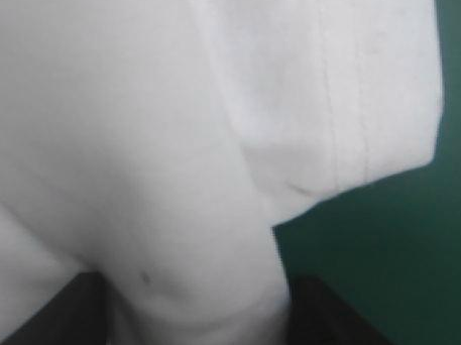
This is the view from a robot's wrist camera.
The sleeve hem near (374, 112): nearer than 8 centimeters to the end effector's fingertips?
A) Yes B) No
A
